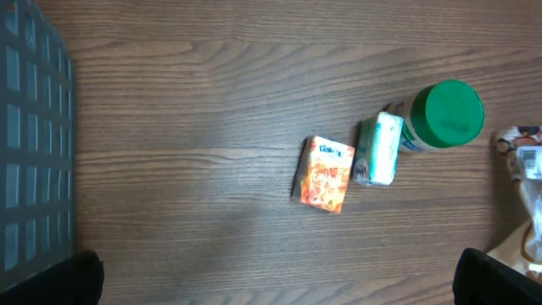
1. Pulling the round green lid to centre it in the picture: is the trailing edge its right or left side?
right
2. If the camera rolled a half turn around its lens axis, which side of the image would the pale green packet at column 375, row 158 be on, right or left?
left
